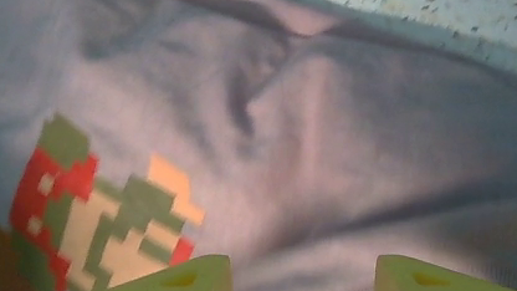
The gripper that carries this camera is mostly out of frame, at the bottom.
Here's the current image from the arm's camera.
Is the t-shirt at [393, 131] leftward or rightward of the gripper? Answer in a sentence. Answer: The lateral correction needed for the t-shirt at [393, 131] is to the right.
So how far away from us is the t-shirt at [393, 131] in this picture? Round it. Answer in a sentence. Answer: The z-distance from the camera to the t-shirt at [393, 131] is 6 inches.
